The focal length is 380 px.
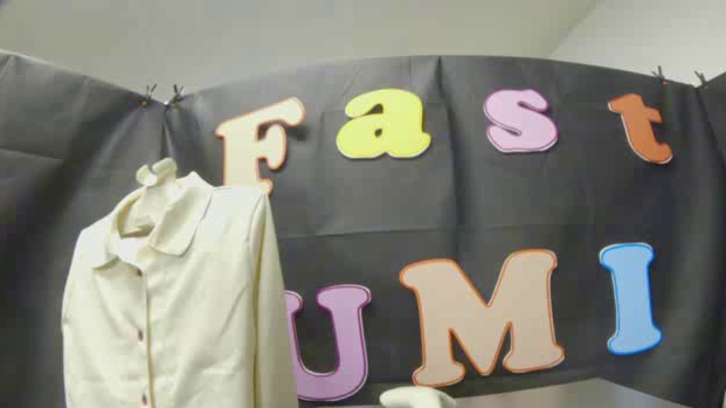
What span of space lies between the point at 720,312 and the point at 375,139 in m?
1.031

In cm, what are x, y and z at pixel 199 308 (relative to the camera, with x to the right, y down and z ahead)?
(-21.8, 13.7, 44.1)

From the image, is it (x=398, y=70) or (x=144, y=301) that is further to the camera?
(x=398, y=70)

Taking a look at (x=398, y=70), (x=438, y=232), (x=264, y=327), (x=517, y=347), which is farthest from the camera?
(x=398, y=70)

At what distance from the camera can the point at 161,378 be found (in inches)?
15.81

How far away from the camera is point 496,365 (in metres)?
0.669

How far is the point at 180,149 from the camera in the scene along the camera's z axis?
3.582 ft

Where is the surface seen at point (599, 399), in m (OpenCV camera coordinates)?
(0.328, 0.301, 0.381)

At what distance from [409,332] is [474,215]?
12.87 inches

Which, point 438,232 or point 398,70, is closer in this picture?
point 438,232

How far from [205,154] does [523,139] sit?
0.876 meters

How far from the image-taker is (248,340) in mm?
425

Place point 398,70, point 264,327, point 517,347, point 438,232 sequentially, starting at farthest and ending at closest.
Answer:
point 398,70
point 438,232
point 517,347
point 264,327

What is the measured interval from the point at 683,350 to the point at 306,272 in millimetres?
930

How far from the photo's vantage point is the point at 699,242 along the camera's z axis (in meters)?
0.664

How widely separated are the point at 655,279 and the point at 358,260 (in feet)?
2.312

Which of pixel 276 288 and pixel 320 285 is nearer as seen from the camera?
pixel 276 288

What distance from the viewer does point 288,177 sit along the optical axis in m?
0.958

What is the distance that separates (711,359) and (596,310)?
39.4 cm

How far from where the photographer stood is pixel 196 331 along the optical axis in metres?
0.422

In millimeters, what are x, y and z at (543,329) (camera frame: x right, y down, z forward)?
(372, 288, 676)

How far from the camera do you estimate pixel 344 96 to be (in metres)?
1.054

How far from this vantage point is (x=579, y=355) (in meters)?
0.640
